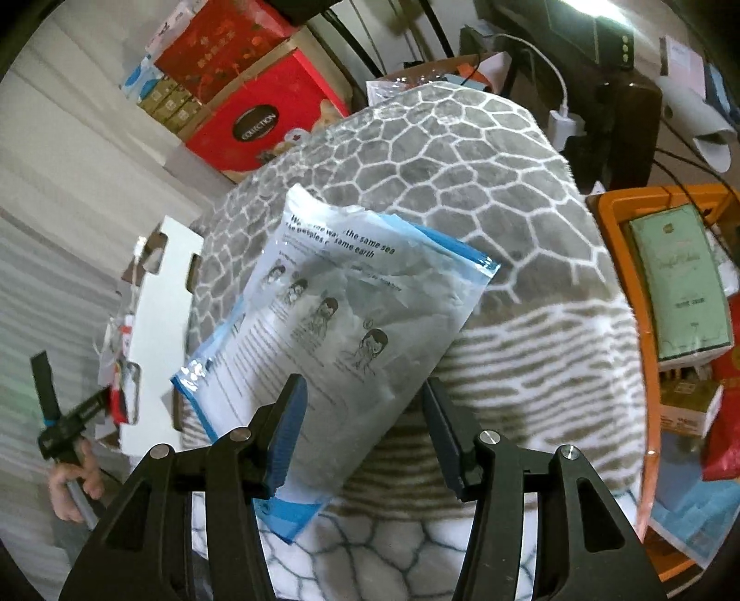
How far back from the lens is the patterned blanket at (463, 153)?
A) 4.1 cm
B) 33.6 cm
C) 16.6 cm
D) 8.2 cm
Answer:
C
depth check: the plastic bag at (342, 324) vs the cardboard box at (157, 333), which is farther
A) the cardboard box
B) the plastic bag
Answer:
A
the depth at point (261, 223)?
A) 24.9 cm
B) 47.2 cm
Answer:
A
If I drew a straight line from the plastic bag at (342, 324) to point (263, 169), how long would it be?
A) 34.4 cm
B) 48.4 cm
C) 68.0 cm
D) 24.5 cm
Answer:
D
At what distance from the camera does point (599, 378) appear?
A) 6.0 cm
B) 8.8 cm
Answer:
B
